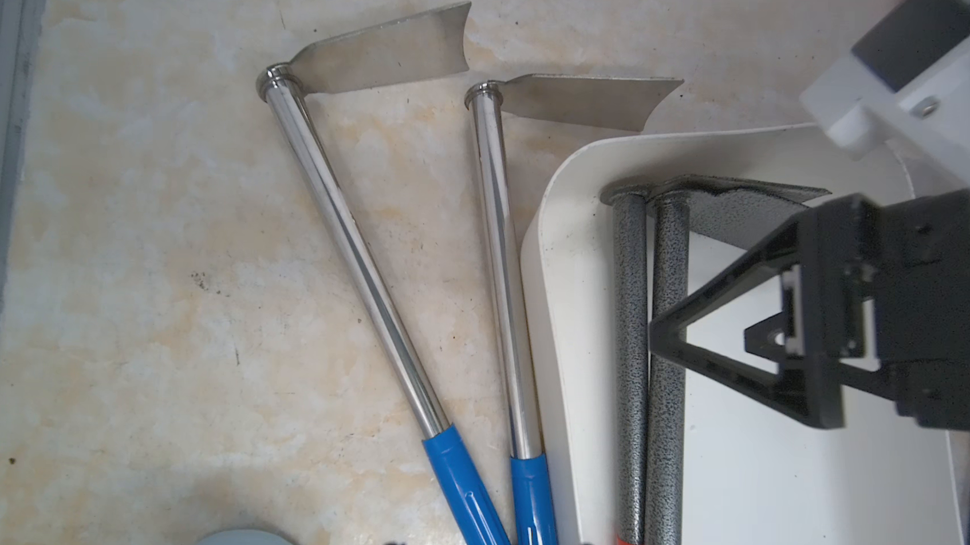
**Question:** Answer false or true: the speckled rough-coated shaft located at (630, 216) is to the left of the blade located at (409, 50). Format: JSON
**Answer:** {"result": "false"}

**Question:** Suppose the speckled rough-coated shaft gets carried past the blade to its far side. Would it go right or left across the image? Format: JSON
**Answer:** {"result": "left"}

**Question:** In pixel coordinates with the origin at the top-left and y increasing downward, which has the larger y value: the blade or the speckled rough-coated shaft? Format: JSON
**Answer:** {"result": "the speckled rough-coated shaft"}

